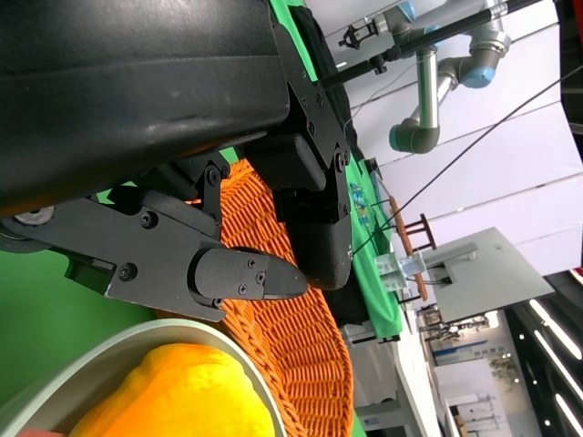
Operator: Is the spot at x=379, y=201 or is the spot at x=529, y=285 the farther one from the camera?
Robot: The spot at x=379, y=201
Operator: Is the spot at x=281, y=283 or is the spot at x=295, y=150 the farther one from the camera?
Robot: The spot at x=281, y=283
Operator: Is the spot at x=281, y=394 or is the spot at x=501, y=201 the farther one from the camera?
Robot: The spot at x=501, y=201
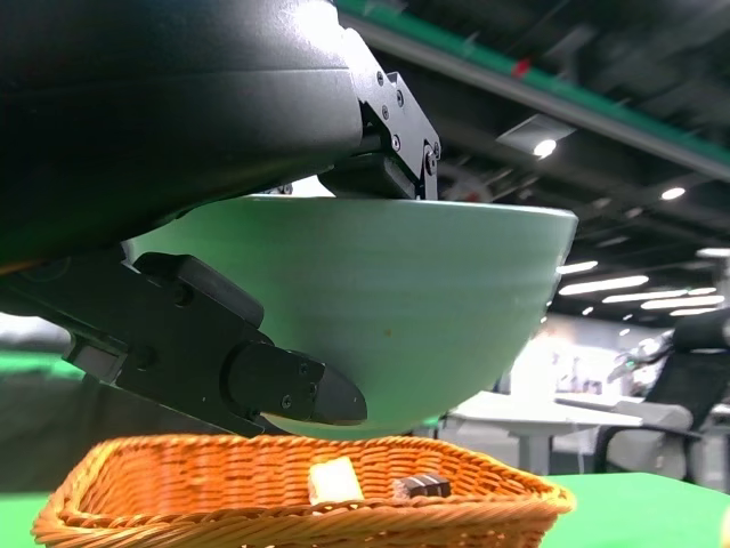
Operator: Is the spot at x=484, y=74 or is the spot at x=343, y=331 the farther one from the camera?
Robot: The spot at x=484, y=74
Operator: Is the spot at x=591, y=163 or is the spot at x=675, y=279 the farther one from the camera?
Robot: The spot at x=675, y=279
Operator: Is the spot at x=655, y=264 or is the spot at x=495, y=521 the farther one from the camera?
Robot: The spot at x=655, y=264
